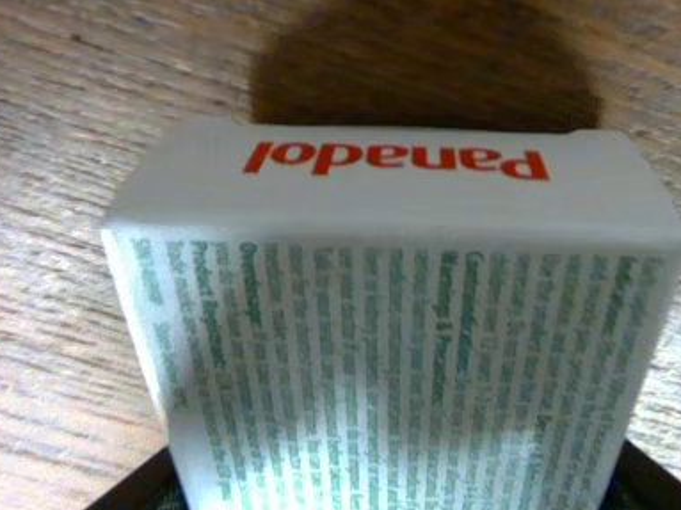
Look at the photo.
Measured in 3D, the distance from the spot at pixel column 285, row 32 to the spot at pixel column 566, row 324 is 2 in.
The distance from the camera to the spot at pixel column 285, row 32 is 3 in.
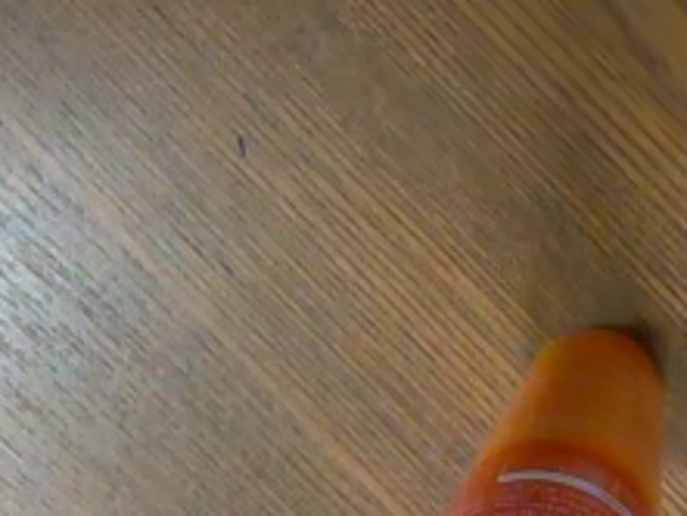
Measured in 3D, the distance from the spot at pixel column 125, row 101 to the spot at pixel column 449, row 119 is 3 in.
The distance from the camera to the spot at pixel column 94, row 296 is 9 in.
